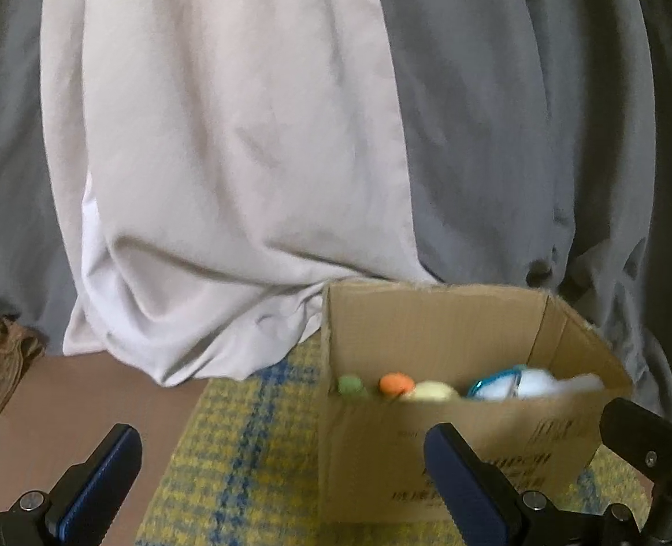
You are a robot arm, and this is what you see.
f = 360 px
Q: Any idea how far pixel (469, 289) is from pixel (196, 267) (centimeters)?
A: 29.8 cm
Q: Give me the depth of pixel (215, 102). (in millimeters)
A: 349 mm
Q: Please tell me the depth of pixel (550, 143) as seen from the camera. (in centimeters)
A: 34.5 cm
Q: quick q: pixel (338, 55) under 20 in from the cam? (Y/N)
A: Y
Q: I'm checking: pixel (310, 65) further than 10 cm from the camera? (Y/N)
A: Y
